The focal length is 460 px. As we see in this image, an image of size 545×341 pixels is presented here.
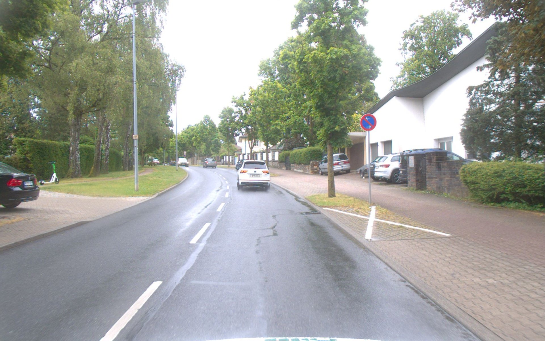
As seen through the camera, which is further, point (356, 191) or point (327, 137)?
point (356, 191)

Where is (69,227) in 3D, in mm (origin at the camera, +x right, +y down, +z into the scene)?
(-4821, 1328, 10668)

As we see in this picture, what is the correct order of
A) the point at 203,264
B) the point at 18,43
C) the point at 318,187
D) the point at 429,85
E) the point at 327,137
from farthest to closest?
the point at 429,85
the point at 318,187
the point at 327,137
the point at 18,43
the point at 203,264

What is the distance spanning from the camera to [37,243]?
337 inches

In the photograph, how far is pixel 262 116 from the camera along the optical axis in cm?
4374

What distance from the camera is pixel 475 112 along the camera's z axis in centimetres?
1771

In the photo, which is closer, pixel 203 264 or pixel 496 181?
pixel 203 264

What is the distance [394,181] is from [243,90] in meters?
32.1

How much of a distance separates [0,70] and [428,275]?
36.6 ft

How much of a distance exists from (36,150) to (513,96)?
91.0ft

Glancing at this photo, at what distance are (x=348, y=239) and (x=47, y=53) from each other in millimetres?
23849

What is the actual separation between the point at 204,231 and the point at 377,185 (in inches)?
607

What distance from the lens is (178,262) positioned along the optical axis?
707 centimetres

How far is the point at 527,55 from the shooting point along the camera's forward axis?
472 inches

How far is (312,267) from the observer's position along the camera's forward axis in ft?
22.3

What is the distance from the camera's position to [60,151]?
3441 centimetres

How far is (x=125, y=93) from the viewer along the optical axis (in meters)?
25.3

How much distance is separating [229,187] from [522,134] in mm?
15796

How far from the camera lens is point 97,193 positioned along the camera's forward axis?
1968 cm

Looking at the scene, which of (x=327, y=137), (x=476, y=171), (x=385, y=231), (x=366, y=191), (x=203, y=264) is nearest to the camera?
(x=203, y=264)

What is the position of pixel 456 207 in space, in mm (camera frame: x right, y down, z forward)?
(5213, 1107, 13291)

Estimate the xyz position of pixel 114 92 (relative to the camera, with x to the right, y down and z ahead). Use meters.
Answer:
(-8.66, -3.84, 24.46)

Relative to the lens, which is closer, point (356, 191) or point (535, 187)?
point (535, 187)
